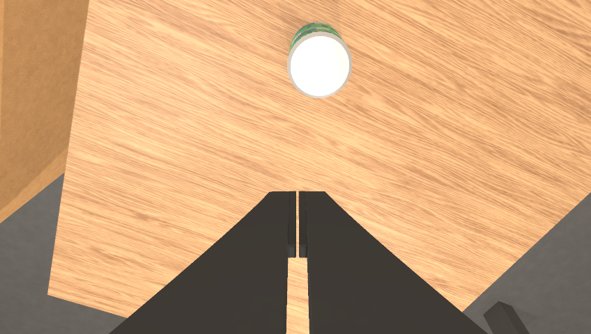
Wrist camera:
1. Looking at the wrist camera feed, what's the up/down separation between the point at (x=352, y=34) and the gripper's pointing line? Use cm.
0.5 centimeters up
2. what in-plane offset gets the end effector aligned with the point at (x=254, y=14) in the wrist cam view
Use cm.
5.8 centimeters to the left, then 2.9 centimeters up
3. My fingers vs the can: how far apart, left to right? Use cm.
2.4 centimeters to the right
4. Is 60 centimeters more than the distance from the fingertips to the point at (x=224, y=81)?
yes
